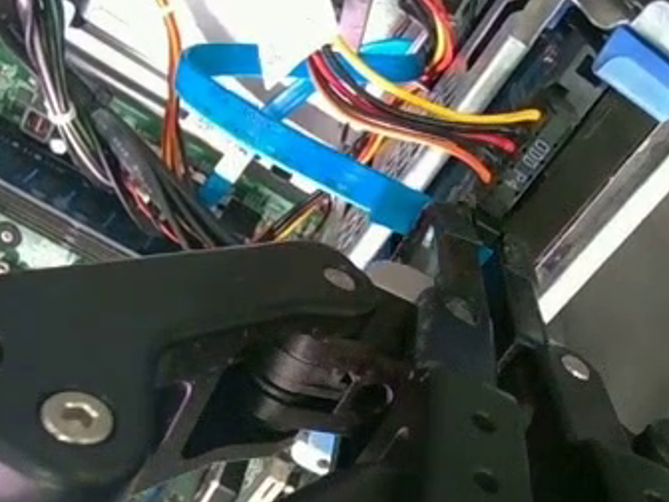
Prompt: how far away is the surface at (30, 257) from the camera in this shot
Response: about 347 mm

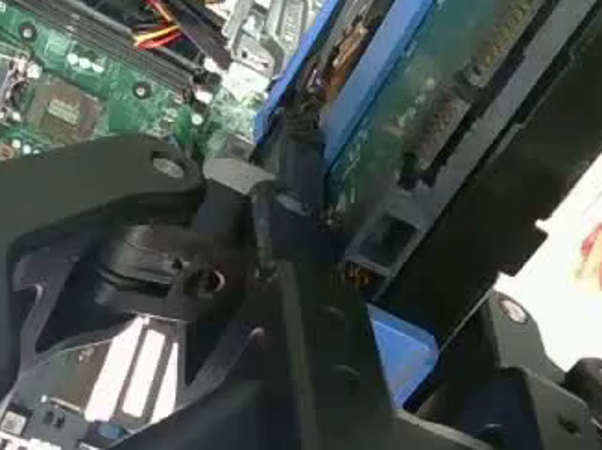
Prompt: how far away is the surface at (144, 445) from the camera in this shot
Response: about 70 mm

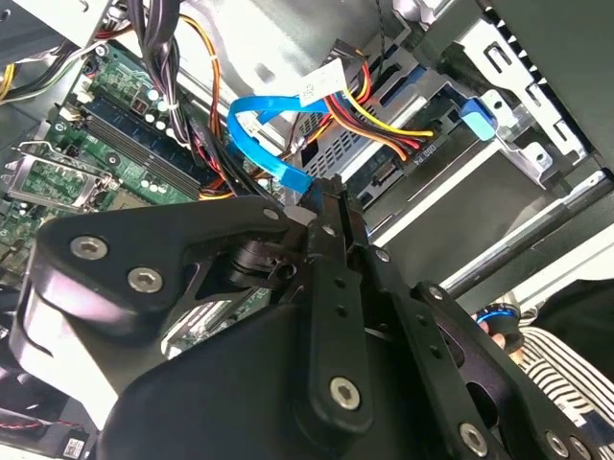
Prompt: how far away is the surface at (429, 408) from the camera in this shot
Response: about 69 mm

